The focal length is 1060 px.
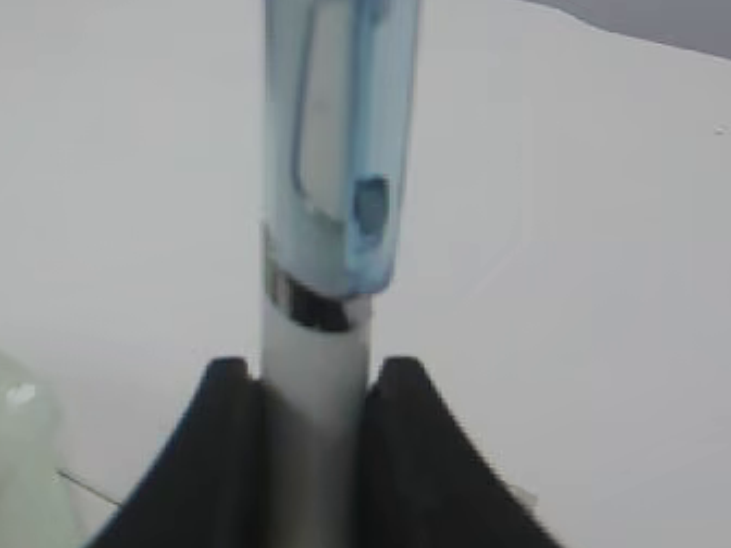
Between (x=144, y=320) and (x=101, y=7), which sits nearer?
(x=144, y=320)

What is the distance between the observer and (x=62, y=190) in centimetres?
58.9

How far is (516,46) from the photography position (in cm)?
82.1

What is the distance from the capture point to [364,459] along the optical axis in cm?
10.8

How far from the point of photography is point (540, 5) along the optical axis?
2.966 ft

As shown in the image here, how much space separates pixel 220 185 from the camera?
0.604m

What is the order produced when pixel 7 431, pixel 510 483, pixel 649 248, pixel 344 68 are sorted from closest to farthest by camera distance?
pixel 344 68 → pixel 7 431 → pixel 510 483 → pixel 649 248

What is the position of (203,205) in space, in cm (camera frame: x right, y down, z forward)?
(-9.0, -3.8, 58.5)

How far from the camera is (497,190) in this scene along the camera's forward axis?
0.628 m

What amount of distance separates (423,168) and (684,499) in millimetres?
272

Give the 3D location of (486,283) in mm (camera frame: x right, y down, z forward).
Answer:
(61, 5, 546)

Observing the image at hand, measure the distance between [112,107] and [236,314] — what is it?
238 mm

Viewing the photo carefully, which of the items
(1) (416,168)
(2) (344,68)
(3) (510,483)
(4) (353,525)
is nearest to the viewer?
(2) (344,68)

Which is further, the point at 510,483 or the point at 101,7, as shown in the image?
the point at 101,7

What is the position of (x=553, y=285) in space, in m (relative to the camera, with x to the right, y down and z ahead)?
(0.095, 0.006, 0.549)

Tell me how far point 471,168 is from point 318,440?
0.546 metres

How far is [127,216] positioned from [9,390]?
20.4 cm

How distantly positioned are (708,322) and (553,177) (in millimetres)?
150

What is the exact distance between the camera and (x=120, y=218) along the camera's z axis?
0.568 m

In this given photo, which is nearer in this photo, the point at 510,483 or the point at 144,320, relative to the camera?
the point at 510,483

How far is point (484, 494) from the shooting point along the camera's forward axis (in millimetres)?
90

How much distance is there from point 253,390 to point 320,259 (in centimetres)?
1.6

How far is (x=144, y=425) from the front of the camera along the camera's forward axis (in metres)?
0.440
